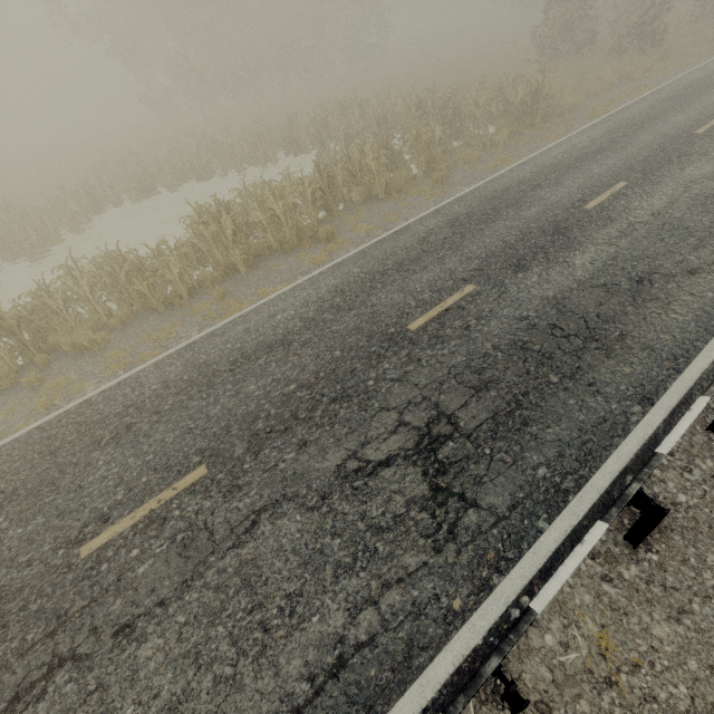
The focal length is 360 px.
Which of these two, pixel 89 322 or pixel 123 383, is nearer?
pixel 123 383

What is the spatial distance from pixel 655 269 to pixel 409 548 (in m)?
6.73

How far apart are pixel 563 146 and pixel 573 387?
36.3 ft

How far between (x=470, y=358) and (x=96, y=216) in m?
22.2

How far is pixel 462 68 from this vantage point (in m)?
29.7

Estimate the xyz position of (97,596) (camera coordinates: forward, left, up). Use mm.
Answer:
(4207, 3057, -2820)

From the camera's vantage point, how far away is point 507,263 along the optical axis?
7.55 metres

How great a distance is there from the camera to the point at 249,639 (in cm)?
365

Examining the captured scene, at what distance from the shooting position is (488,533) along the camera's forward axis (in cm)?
399

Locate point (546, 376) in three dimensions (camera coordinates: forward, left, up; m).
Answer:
(5.33, -2.82, -0.29)

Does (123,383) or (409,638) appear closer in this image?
(409,638)

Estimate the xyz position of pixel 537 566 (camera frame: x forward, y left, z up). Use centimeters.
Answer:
(371, -187, -218)

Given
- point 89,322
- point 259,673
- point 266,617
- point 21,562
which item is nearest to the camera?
point 259,673

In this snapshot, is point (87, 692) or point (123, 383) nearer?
point (87, 692)

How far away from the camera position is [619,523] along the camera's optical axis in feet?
13.0

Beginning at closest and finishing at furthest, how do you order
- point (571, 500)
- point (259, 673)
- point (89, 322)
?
point (259, 673)
point (571, 500)
point (89, 322)

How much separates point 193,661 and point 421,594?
240 cm

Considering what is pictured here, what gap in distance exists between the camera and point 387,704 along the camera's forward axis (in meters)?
3.17

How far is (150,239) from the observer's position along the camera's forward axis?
16.4 m
